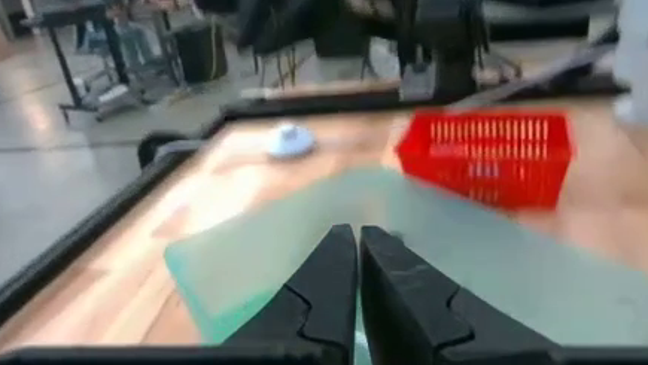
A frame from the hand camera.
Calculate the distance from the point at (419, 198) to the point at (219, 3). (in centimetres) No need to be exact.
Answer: 26
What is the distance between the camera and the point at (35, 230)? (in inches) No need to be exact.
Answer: 89
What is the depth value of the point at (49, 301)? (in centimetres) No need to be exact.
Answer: 40
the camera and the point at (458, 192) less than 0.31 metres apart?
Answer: No.
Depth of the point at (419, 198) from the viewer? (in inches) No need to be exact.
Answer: 19
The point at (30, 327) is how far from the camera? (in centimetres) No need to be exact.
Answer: 38
